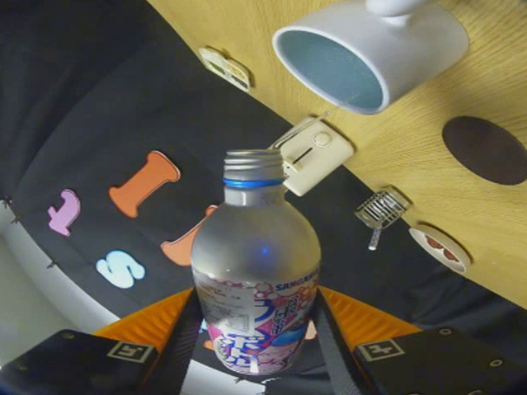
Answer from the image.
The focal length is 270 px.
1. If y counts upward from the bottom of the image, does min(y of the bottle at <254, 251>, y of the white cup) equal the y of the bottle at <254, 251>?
yes
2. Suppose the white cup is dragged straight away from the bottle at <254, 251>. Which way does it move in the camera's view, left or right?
right
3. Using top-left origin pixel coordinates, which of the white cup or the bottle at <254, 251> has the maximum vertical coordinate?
the bottle
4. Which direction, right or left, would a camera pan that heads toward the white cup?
right
